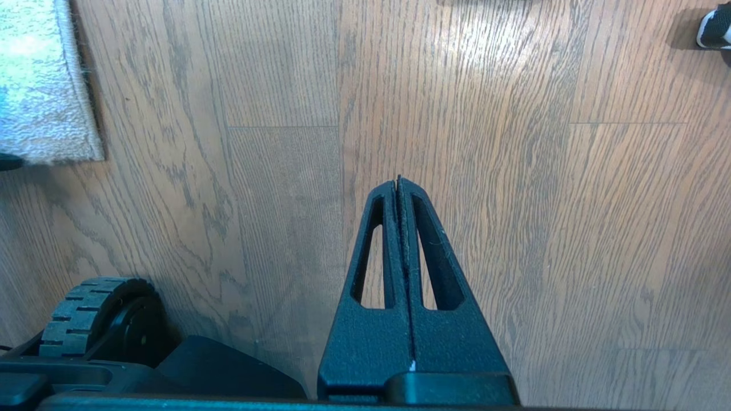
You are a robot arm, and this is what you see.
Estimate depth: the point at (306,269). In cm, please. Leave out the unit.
47.1
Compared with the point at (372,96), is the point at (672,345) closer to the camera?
no
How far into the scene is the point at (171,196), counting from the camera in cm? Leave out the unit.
44.4
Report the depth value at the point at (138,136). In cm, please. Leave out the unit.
41.9
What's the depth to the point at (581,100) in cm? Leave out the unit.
38.7
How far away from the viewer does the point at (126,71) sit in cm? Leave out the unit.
39.3
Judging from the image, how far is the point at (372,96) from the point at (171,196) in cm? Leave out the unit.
27.0
